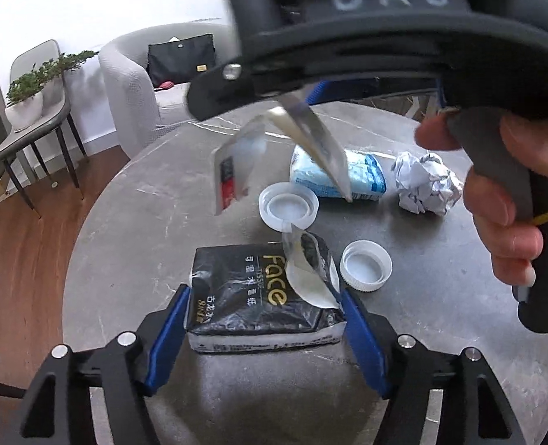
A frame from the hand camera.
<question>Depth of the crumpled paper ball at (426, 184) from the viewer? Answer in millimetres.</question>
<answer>159 millimetres</answer>
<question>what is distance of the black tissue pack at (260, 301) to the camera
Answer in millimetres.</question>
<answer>103 millimetres</answer>
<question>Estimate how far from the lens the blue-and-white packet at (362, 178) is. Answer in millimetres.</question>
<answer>174 millimetres</answer>
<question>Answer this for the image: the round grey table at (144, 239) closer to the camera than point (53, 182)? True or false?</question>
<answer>true</answer>
